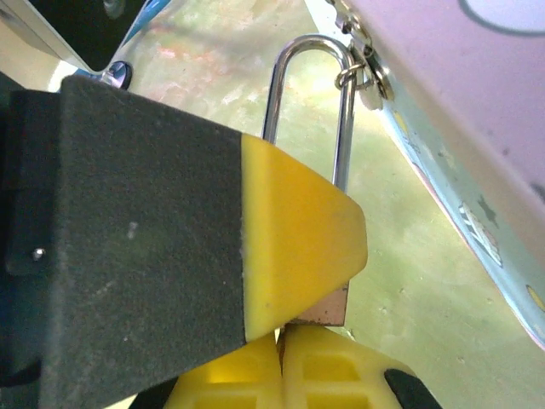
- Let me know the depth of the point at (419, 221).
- 11 centimetres
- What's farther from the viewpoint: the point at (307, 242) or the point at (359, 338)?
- the point at (359, 338)
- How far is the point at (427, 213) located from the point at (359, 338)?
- 5 centimetres
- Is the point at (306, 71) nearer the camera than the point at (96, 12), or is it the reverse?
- the point at (96, 12)
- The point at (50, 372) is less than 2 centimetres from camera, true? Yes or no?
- no
